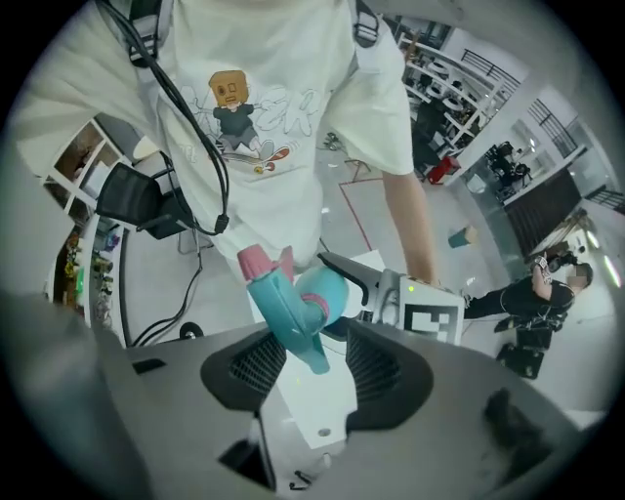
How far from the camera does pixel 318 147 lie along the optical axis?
2006mm

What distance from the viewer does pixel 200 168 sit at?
17.7cm

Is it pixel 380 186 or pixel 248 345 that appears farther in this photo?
pixel 380 186

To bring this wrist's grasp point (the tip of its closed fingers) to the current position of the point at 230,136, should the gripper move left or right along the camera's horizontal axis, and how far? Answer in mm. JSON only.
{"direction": "left", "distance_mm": 105}

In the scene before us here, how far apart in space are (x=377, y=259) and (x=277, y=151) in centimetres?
61.2

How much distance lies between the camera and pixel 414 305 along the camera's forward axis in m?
0.120

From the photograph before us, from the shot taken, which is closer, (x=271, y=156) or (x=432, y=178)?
(x=271, y=156)

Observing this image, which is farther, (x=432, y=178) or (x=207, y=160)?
(x=432, y=178)

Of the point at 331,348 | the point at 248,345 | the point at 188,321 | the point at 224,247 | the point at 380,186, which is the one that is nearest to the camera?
the point at 248,345

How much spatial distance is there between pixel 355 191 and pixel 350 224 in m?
0.500

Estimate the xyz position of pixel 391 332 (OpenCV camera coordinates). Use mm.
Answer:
(47, 51, 79)

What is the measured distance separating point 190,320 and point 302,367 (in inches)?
52.28

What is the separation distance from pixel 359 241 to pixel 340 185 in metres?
0.802

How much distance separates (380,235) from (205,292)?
1959 millimetres

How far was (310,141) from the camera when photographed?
209 mm

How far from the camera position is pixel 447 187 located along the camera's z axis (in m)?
2.089

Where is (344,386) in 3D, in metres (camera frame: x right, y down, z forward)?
(0.120, 0.581, 0.494)

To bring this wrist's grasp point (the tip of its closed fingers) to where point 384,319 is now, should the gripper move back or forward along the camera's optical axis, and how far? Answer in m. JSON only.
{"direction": "forward", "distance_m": 0.049}

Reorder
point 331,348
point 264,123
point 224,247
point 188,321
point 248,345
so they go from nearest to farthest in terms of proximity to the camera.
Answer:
1. point 248,345
2. point 264,123
3. point 224,247
4. point 331,348
5. point 188,321

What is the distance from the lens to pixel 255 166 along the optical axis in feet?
0.666

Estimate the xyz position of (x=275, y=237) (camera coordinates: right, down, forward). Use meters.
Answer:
(-0.096, -0.032, 0.343)

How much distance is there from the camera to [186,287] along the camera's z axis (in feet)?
3.903

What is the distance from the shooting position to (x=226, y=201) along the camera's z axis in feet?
0.691

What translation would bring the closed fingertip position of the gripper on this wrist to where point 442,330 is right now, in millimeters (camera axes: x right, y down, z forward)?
(123, 20, -7)

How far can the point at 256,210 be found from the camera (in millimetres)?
271

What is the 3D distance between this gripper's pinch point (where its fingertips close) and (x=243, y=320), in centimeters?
136.7

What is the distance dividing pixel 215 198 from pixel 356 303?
1.981ft
